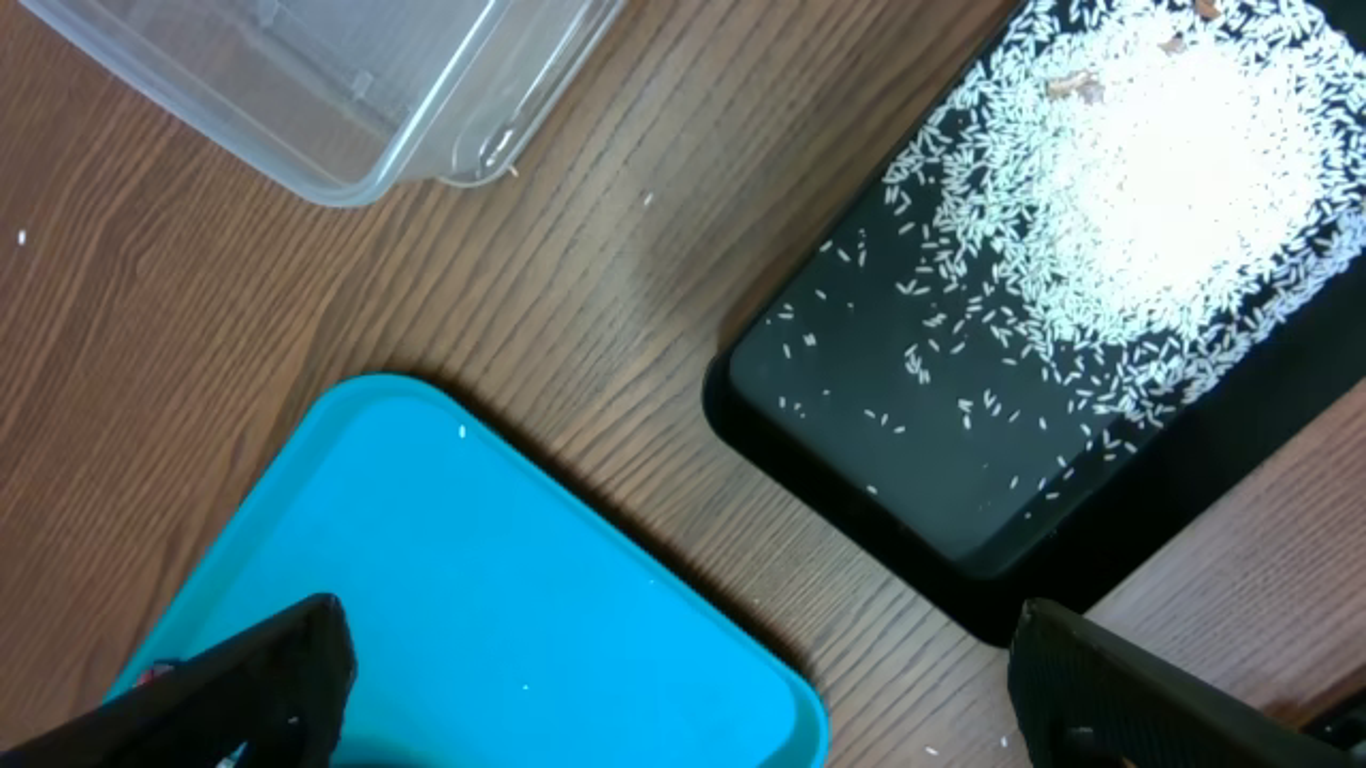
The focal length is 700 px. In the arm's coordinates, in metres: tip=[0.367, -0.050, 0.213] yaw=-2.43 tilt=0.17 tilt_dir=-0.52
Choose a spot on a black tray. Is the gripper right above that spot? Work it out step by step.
Black tray: pixel (1059, 551)
Spot straight below the gripper: (707, 326)
Gap right in the picture ≈ 0.162 m
Gap up in the picture ≈ -0.099 m
Picture right, in the arm's axes = (cos(yaw), sin(yaw)) = (cos(-2.43), sin(-2.43)) = (-0.757, -0.653)
Picture up, in the arm's axes = (-sin(yaw), cos(yaw)) = (0.653, -0.757)
Move = gap right * picture right + gap up * picture up = 0.162 * (-0.757, -0.653) + (-0.099) * (0.653, -0.757) = (-0.187, -0.031) m
New position = tip + move = (0.367, -0.050) + (-0.187, -0.031) = (0.180, -0.081) m
Length of the move = sqrt((-0.187)^2 + (-0.031)^2) = 0.190 m
Lined up (within 0.02 m)? 0.190 >= 0.02, so no
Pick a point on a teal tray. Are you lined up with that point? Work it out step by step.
Teal tray: pixel (547, 658)
Spot straight below the gripper: (707, 326)
Gap right in the picture ≈ -0.080 m
Gap up in the picture ≈ -0.175 m
Picture right, in the arm's axes = (cos(yaw), sin(yaw)) = (cos(-2.43), sin(-2.43)) = (-0.757, -0.653)
Picture up, in the arm's axes = (-sin(yaw), cos(yaw)) = (0.653, -0.757)
Move = gap right * picture right + gap up * picture up = -0.080 * (-0.757, -0.653) + (-0.175) * (0.653, -0.757) = (-0.054, 0.185) m
New position = tip + move = (0.367, -0.050) + (-0.054, 0.185) = (0.313, 0.135) m
Length of the move = sqrt((-0.054)^2 + 0.185^2) = 0.193 m
Lined up (within 0.02 m)? 0.193 >= 0.02, so no
